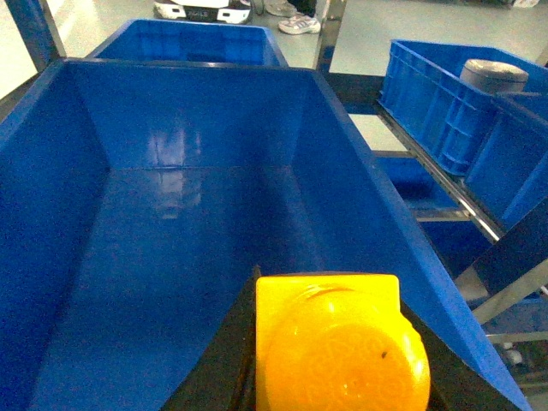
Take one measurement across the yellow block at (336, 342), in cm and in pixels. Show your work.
True span ≈ 3.1 cm
Edges: (256, 342), (421, 342)
Span in the image = 421 − 256 = 165 px
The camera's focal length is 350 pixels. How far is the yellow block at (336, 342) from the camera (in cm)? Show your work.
Distance = focal length × true span ÷ span in the image = 350 × 3.1 ÷ 165 = 6.6 cm
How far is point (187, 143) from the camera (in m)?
0.563
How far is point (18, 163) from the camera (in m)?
0.324
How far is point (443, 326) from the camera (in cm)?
22.2
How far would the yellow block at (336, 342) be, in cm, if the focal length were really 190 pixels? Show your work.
Distance = focal length × true span ÷ span in the image = 190 × 3.1 ÷ 165 = 3.6 cm
